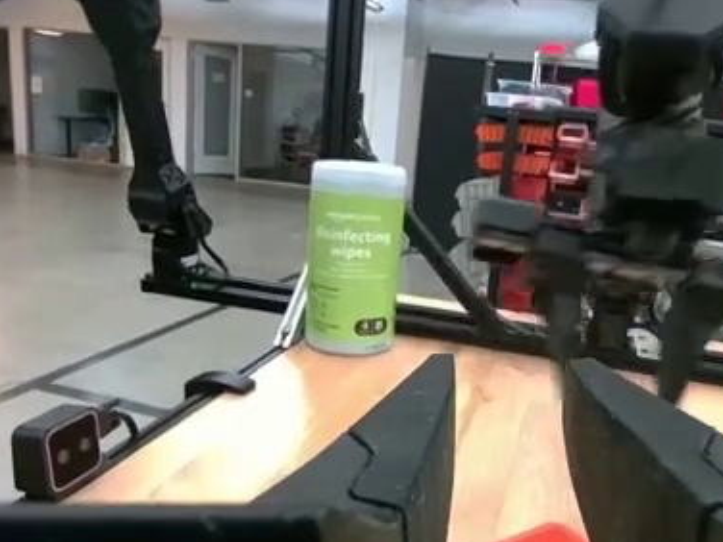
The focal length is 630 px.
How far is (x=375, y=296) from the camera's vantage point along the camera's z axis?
2.305 ft

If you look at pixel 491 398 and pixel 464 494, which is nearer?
pixel 464 494

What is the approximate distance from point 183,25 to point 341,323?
5.423m

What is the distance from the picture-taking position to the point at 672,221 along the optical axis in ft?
0.944

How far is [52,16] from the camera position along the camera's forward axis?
221.95 inches

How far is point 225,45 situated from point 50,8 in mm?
1515

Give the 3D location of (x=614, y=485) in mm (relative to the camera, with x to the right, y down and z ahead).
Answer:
(33, 28, 77)

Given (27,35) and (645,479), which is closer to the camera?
(645,479)

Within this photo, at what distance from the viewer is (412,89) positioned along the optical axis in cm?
511.6

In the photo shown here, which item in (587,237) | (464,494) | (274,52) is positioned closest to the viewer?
(587,237)

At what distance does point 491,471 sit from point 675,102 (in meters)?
0.320

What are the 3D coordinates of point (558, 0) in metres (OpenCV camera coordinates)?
(1.620, -2.223, 4.947)

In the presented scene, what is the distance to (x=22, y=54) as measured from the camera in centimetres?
569.8

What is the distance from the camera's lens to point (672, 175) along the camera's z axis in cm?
26.1

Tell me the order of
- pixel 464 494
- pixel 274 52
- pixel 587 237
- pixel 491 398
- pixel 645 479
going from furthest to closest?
pixel 274 52, pixel 491 398, pixel 464 494, pixel 587 237, pixel 645 479

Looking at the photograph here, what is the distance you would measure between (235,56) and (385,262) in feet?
17.071

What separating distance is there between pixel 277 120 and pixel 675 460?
5645 millimetres

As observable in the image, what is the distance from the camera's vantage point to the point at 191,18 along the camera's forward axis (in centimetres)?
546.4

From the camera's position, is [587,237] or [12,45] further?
[12,45]

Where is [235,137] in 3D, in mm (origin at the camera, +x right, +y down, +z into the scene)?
(-1066, -1156, 5588)

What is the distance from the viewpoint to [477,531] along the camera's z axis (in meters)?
0.412

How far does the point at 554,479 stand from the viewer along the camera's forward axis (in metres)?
0.484

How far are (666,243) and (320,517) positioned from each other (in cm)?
29.6
